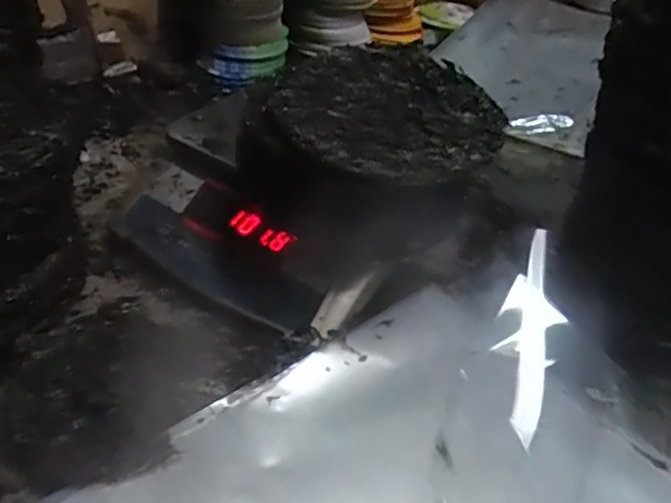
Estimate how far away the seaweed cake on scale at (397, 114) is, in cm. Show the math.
Edges: (266, 120), (501, 109)
Real size ≈ 21.2 cm
Size in pixels = √((501 − 266)² + (120 − 109)²) = 235 px
Focal length ≈ 610 px
Depth = focal length × real size / size in pixels = 610 × 21.2 / 235 = 55.0 cm
